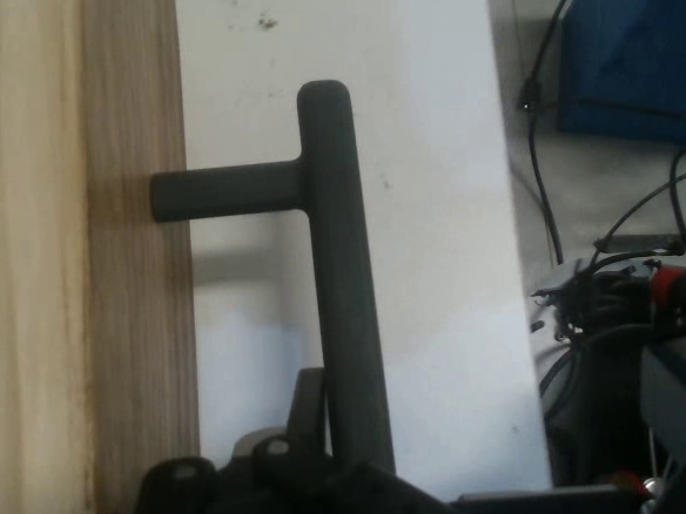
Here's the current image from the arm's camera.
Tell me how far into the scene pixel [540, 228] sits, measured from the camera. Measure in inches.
The distance between the lens and pixel [540, 228] is 40.6 inches.
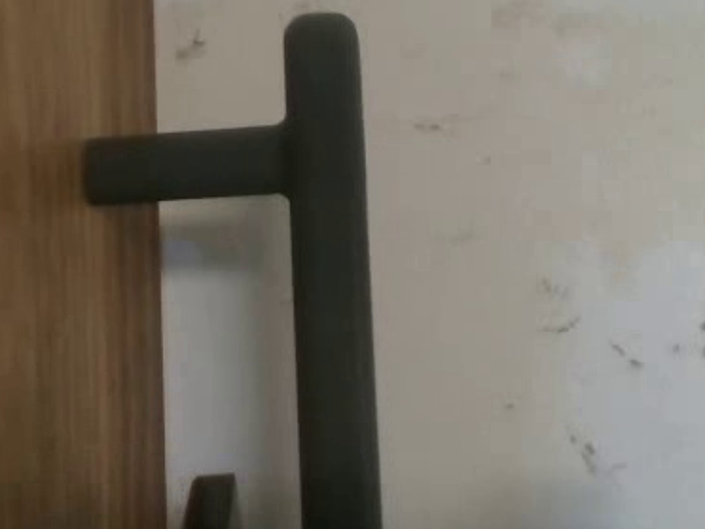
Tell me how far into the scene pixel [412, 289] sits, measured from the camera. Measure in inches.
The distance between the lens and pixel [412, 289] is 11.1 inches.
